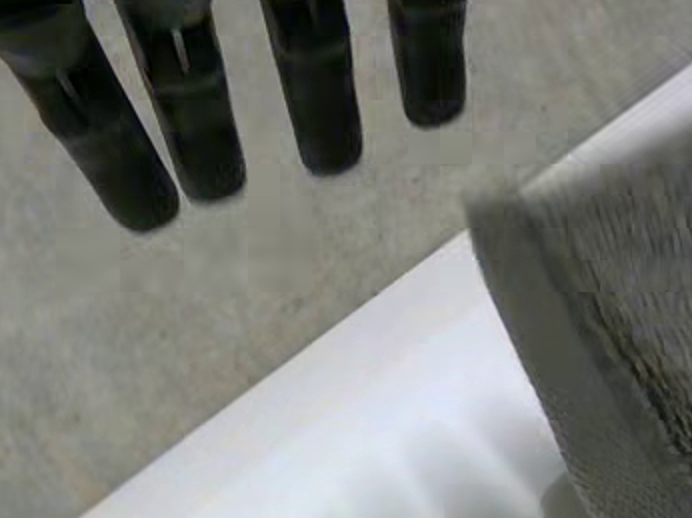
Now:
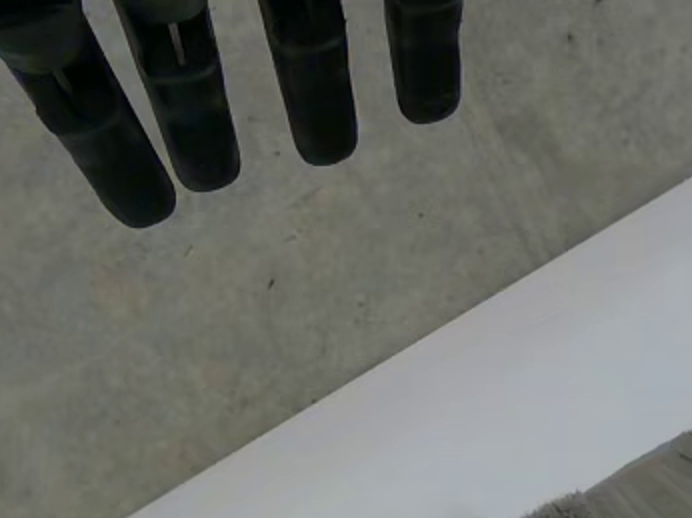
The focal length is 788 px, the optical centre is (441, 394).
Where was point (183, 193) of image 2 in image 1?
hidden
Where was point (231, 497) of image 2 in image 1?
[297, 398]
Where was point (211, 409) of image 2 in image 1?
[262, 311]
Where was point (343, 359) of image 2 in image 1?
[401, 244]
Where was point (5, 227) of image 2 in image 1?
[14, 122]
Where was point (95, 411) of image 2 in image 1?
[138, 323]
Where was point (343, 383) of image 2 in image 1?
[403, 271]
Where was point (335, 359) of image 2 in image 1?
[392, 245]
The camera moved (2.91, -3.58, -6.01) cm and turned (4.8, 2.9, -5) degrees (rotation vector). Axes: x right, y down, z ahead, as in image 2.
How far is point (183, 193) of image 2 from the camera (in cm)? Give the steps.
Match in image 1: hidden, so can't triangulate
Estimated depth: about 57.5 cm
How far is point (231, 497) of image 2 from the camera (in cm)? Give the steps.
Match in image 1: (297, 398)
Lens distortion: small
Corrected for the turn = (297, 398) rotated by (-4.8, -2.9, 5) degrees = (252, 450)
Shift in y = 450 - 497 = -47 px
Pixels from centre = 450 - 394 = 56 px
Depth = (focal length * move down - pixels from centre * move ahead) / shift = (788 * (-3.58) - 56 * (-6.01)) / (-47) = (-2821.04 - (-336.56)) / (-47) = -2484.48 / (-47) = 52.9 cm
